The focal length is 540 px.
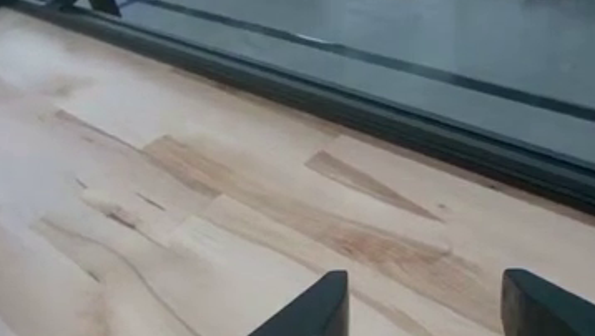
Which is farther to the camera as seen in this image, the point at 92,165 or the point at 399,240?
the point at 92,165

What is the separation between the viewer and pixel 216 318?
273 millimetres

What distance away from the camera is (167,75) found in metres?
0.499

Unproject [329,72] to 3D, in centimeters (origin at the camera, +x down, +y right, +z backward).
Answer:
(-40.2, 14.5, -230.0)

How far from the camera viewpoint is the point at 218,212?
337 mm

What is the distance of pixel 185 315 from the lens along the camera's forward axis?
0.279 meters

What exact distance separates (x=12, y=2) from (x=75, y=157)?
1.314 feet

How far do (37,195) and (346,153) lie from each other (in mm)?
209

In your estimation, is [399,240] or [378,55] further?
[378,55]

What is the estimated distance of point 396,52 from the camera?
7.697 feet

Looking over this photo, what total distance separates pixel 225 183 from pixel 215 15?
2807 mm

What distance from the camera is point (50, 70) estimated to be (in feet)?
1.799

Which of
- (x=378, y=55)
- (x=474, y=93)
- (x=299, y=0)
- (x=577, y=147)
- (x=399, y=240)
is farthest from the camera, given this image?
(x=299, y=0)

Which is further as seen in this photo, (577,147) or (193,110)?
(577,147)

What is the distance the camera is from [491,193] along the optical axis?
304 millimetres

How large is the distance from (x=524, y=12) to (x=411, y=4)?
22.30 inches

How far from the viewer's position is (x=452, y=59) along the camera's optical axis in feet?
7.236

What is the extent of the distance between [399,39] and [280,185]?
2.230 meters

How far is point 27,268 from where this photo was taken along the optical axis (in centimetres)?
33.0

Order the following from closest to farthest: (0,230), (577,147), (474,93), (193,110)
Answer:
(0,230) → (193,110) → (577,147) → (474,93)

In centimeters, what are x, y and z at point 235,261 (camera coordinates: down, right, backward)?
(5.2, -3.3, -30.1)

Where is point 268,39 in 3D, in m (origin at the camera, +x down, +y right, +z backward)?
(-0.619, -0.128, -2.680)

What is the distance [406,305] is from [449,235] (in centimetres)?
5.2
